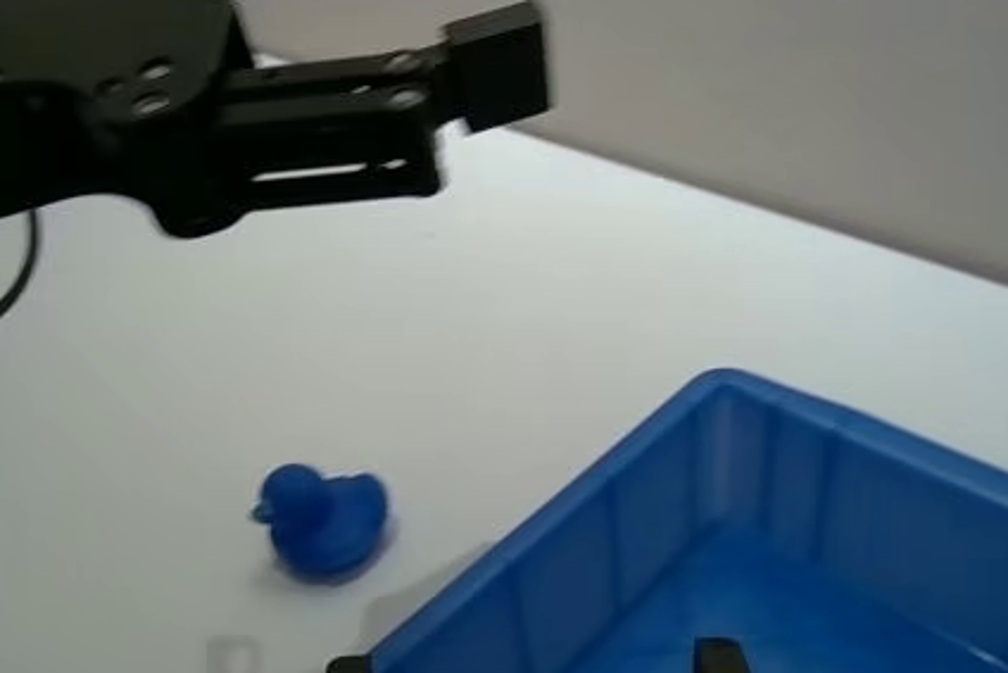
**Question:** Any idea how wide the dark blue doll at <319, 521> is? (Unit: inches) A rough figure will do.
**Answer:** 2 in

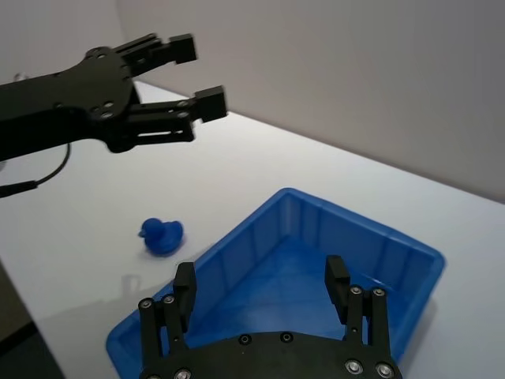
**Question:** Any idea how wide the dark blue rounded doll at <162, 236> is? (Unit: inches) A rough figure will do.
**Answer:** 2 in

